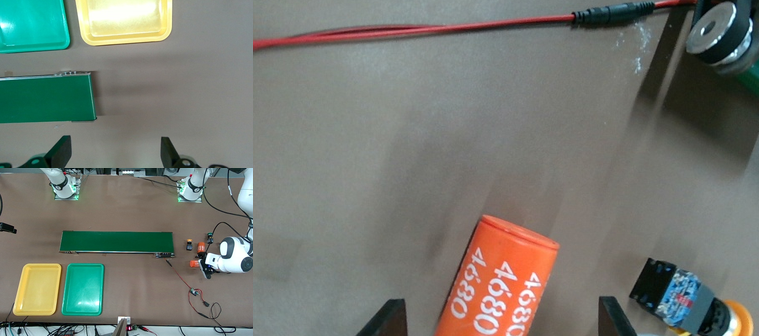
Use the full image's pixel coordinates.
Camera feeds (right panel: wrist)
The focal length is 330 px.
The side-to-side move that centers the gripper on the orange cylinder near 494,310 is 5 millimeters to the left.
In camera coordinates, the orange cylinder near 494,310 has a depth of 157 millimeters.
